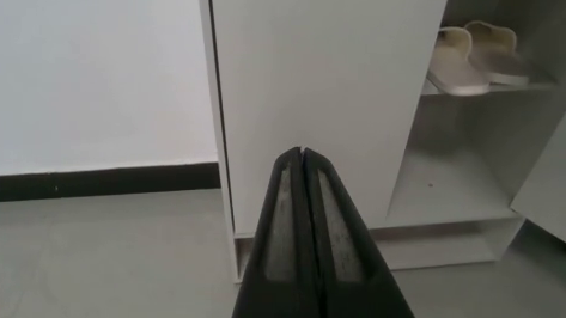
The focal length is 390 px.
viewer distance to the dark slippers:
no dark slippers in view
